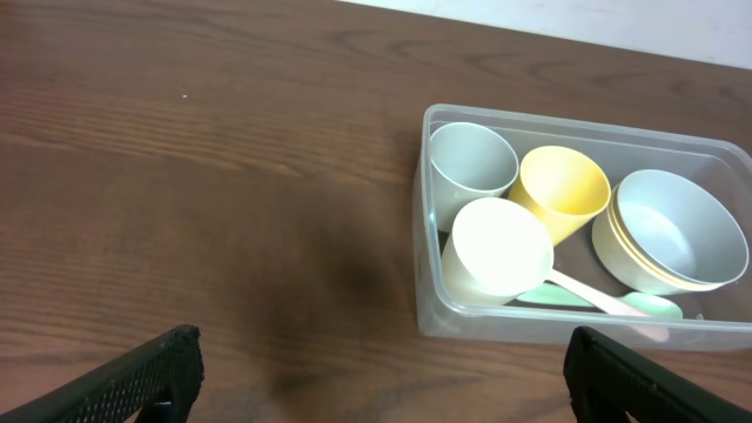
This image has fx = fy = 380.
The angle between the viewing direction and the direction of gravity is 34°.
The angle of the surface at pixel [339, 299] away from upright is 90°.
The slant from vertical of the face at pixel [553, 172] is 37°.
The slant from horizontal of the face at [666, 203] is 79°.
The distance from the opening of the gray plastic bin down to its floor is 9.8 cm.
